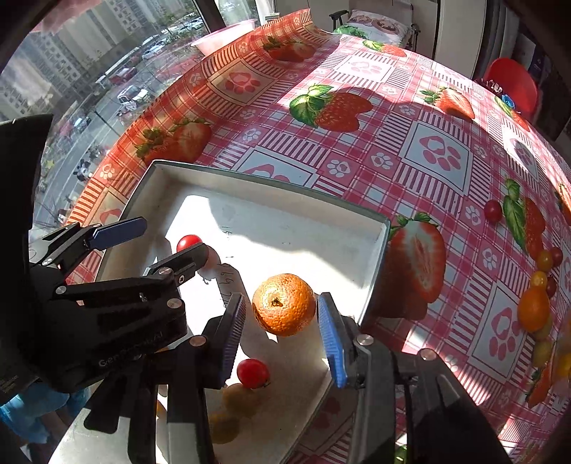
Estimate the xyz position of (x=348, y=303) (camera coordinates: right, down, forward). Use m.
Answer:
(0.044, 0.039, 0.134)

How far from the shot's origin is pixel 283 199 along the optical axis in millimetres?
149

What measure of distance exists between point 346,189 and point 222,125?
0.525 feet

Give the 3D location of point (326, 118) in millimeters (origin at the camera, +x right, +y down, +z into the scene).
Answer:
(47, -127, 194)

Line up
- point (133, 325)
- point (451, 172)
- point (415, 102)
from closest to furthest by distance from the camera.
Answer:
1. point (133, 325)
2. point (451, 172)
3. point (415, 102)

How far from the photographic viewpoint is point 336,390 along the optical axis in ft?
0.392

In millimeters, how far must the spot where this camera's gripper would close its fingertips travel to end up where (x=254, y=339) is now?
36

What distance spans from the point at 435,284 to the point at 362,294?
5.9 centimetres

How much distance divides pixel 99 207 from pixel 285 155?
0.211 m

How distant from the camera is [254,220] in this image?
16.6 centimetres

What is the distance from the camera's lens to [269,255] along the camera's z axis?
15.5cm

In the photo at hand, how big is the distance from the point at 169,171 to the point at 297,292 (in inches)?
6.23

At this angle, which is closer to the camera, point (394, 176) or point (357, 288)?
point (357, 288)

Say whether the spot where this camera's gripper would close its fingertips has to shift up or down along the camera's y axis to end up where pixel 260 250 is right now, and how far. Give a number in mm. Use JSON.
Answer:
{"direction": "up", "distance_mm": 32}

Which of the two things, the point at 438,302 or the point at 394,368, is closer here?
the point at 394,368

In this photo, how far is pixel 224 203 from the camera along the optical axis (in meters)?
0.176

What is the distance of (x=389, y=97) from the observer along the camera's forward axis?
19.0 centimetres

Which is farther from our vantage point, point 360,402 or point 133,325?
point 133,325

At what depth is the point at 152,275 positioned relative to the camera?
10.2 centimetres

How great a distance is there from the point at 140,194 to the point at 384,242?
206 mm

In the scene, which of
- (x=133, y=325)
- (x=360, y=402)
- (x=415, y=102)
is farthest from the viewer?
(x=415, y=102)

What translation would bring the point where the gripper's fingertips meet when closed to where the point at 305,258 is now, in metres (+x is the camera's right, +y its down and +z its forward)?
(0.016, -0.027, 0.020)

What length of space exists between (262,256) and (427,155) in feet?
0.574

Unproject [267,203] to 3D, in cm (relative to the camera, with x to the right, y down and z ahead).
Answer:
(-0.9, -3.0, 16.3)

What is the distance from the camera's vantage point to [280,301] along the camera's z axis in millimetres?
113

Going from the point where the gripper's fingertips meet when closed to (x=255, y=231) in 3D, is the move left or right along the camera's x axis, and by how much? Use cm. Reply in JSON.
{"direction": "left", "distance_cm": 1.9}

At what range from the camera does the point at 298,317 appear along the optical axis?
0.364 feet
